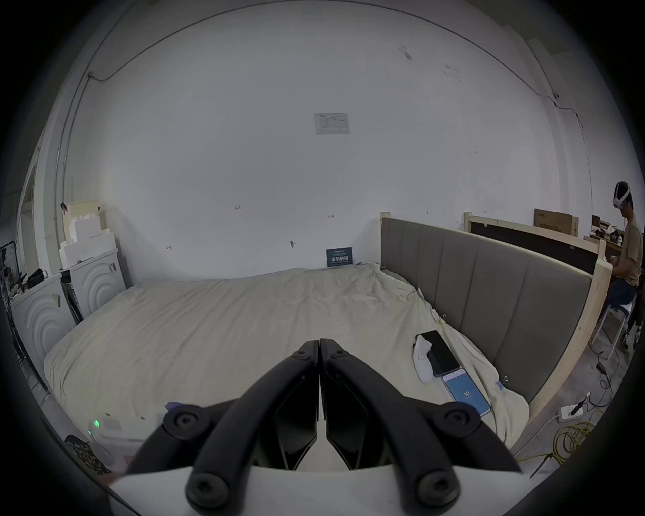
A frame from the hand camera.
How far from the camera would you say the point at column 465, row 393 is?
Depth: 29 centimetres.

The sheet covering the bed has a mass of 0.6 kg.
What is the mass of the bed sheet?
The bed sheet has a mass of 0.6 kg.

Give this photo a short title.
Gripper facing a bed

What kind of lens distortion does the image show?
Fisheye, with dark corners

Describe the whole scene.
A black gripper points toward a bed with a pale sheet and a grey padded headboard, set against a plain white wall. A few flat items lie on the bed near the headboard, and white cabinets stand on the left. At the far right, a person wearing a headset is seated.

